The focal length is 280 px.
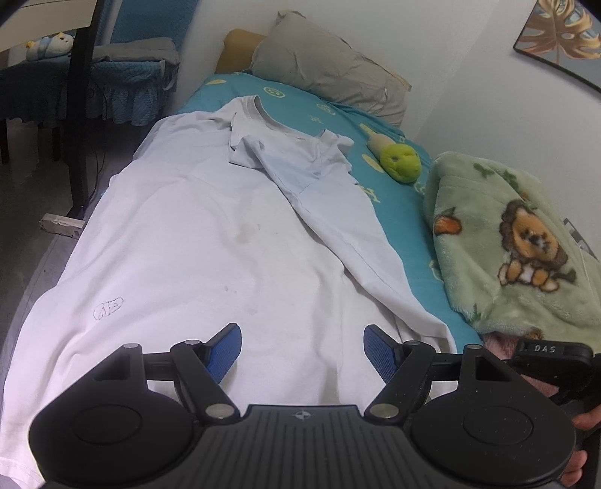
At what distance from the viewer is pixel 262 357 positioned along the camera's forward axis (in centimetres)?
21.3

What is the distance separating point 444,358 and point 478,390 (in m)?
0.03

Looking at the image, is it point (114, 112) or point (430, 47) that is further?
point (430, 47)

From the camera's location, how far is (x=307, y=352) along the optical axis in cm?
23.1

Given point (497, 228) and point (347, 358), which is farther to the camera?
point (497, 228)

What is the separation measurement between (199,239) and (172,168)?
5.49 inches

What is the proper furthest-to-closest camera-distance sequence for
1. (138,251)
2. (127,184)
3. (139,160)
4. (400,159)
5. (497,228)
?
(400,159)
(497,228)
(139,160)
(127,184)
(138,251)

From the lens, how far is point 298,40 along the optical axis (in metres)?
0.83

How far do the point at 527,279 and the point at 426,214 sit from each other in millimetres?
265

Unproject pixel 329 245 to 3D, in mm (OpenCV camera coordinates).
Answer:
(31, -19, 337)

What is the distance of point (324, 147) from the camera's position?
50.3cm

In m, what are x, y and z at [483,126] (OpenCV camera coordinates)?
(0.815, -0.609, 0.961)

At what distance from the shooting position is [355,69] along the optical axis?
0.92m

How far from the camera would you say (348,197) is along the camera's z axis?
41.3 cm

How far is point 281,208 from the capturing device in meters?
0.35

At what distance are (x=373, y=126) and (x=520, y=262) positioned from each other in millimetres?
792

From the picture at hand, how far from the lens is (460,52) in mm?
984
